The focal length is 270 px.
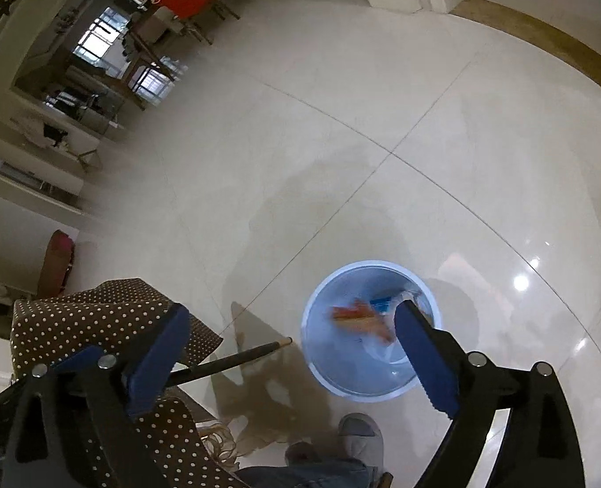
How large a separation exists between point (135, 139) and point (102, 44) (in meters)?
3.054

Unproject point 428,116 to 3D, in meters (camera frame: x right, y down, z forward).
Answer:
(0.426, -0.412, 0.752)

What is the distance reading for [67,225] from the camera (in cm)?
230.1

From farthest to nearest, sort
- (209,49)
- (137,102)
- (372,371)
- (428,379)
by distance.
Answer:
(137,102) → (209,49) → (372,371) → (428,379)

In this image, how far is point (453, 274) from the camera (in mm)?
619

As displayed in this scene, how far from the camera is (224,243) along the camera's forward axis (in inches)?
41.43

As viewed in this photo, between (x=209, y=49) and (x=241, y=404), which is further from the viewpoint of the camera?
(x=209, y=49)

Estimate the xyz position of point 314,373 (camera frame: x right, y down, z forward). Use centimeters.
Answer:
(2.6, 22.3, 43.0)

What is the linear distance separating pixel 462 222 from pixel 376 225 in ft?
0.825

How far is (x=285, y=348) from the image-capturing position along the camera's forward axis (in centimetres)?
79.7

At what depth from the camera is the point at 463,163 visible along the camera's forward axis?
0.664 metres

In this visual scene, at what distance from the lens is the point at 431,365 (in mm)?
81

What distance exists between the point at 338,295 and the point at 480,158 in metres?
0.580

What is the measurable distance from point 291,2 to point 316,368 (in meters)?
2.315

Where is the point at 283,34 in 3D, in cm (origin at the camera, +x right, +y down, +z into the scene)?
(-9.3, -130.6, 133.1)

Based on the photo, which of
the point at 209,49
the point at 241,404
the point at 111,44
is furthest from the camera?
the point at 111,44

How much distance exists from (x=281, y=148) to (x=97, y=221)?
2.159 meters

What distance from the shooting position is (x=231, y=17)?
6.415ft

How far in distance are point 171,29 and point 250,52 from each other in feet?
8.491

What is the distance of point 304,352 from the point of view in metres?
0.459

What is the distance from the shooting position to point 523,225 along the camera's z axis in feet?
1.773

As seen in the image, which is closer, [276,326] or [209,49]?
[276,326]

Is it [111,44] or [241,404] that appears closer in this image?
[241,404]
